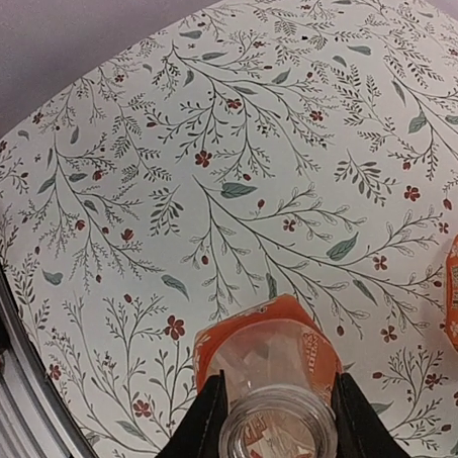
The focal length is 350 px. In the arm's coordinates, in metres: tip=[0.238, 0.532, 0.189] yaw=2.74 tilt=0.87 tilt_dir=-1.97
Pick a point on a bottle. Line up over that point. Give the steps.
Bottle: pixel (275, 356)
Going straight down, the gripper lands at: (280, 390)
Gap right in the picture ≈ -0.002 m
Gap up in the picture ≈ 0.011 m
Picture right, in the arm's axes = (cos(yaw), sin(yaw)) = (cos(2.74), sin(2.74)) = (-0.920, 0.391)
Picture up, in the arm's axes = (-sin(yaw), cos(yaw)) = (-0.391, -0.920)
Move = gap right × picture right + gap up × picture up = -0.002 × (-0.920, 0.391) + 0.011 × (-0.391, -0.920) = (-0.002, -0.011) m
Goal = tip + move = (0.238, 0.532) + (-0.002, -0.011) = (0.236, 0.521) m
Distance to move = √((-0.002)² + (-0.011)²) = 0.011 m
Lined up to begin with (within 0.02 m)? 0.011 < 0.02, so yes
